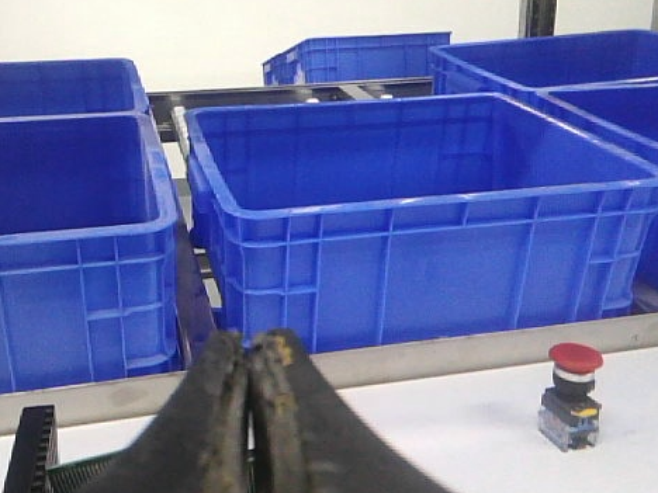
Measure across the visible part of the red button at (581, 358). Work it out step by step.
True span: about 3.8 cm
Edges: (551, 358), (602, 358)
Span in pixels = 602 - 551 = 51 px
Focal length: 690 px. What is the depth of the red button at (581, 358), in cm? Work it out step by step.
Distance = focal length * true span / span in pixels = 690 * 3.8 / 51 = 51.4 cm
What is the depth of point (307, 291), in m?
0.61
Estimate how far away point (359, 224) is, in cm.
59.3
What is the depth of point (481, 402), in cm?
61.7
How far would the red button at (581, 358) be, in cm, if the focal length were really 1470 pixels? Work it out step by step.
Distance = focal length * true span / span in pixels = 1470 * 3.8 / 51 = 109.5 cm
